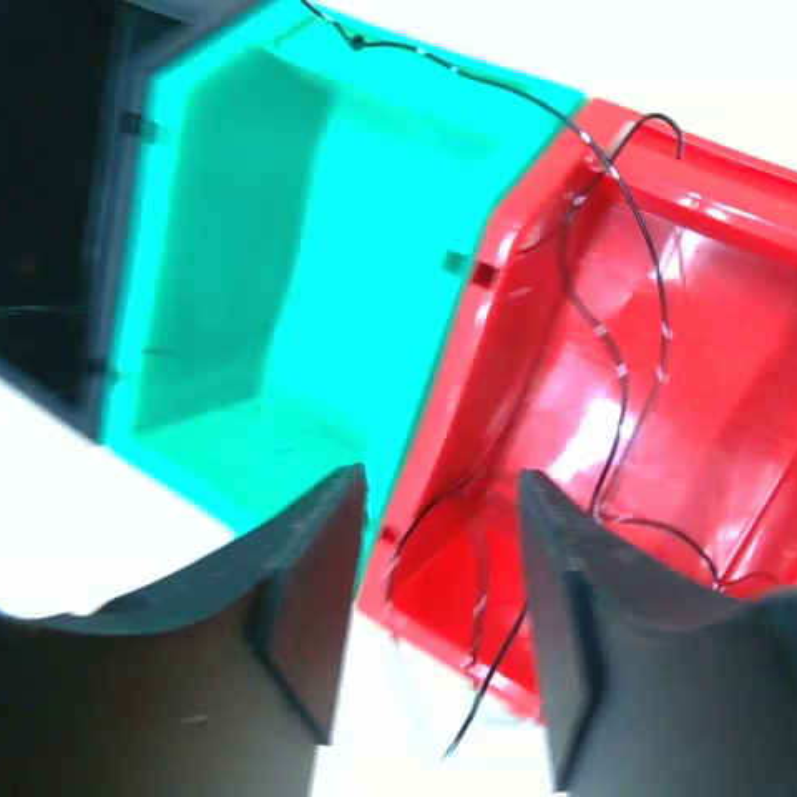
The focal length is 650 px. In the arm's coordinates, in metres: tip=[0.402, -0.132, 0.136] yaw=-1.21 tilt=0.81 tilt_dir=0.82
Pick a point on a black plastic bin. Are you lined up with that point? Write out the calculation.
Black plastic bin: at (30, 75)
Going straight down, the gripper lands at: (576, 397)
Offset right in the image ≈ -0.215 m
Offset up in the image ≈ 0.130 m
Image right, in the arm's axes = (cos(yaw), sin(yaw)) = (cos(-1.21), sin(-1.21)) = (0.353, -0.936)
Image up, in the arm's axes = (-sin(yaw), cos(yaw)) = (0.936, 0.353)
Move = offset right · image right + offset up · image up = -0.215 · (0.353, -0.936) + 0.130 · (0.936, 0.353) = (0.046, 0.247) m
Target = tip + move = (0.402, -0.132) + (0.046, 0.247) = (0.448, 0.115) m
Length of the move = √(0.046² + 0.247²) = 0.251 m
Lined up (within 0.02 m)? 0.251 ≥ 0.02, so no
